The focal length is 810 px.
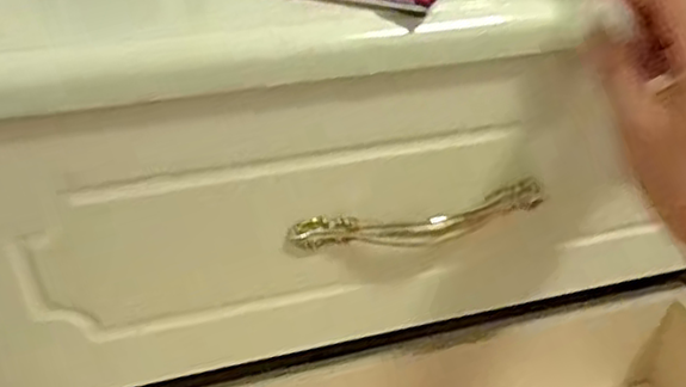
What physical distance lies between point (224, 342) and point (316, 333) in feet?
0.179

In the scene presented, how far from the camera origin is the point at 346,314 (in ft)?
1.562

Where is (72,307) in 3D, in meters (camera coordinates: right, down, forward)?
(-0.134, 0.057, 0.409)

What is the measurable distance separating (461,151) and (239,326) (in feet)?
0.517

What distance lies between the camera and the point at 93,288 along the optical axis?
1.344ft

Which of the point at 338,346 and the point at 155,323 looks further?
the point at 338,346

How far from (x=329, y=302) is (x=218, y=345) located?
0.221 feet

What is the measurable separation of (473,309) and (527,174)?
107 mm

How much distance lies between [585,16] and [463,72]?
62mm

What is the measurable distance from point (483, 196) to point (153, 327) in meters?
0.193

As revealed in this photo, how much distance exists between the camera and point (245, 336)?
46.3cm

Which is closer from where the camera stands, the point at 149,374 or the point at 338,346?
the point at 149,374

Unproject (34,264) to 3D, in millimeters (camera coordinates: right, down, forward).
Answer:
(-144, 34, 389)

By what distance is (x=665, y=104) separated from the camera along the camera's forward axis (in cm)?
34.4

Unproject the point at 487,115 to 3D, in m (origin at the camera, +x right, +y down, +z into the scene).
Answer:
(0.074, -0.039, 0.416)

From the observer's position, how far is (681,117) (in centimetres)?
34.1

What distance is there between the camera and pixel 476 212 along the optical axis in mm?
447

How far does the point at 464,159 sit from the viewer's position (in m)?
0.439

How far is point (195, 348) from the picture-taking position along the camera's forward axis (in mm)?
454

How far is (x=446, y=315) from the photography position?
50.2cm
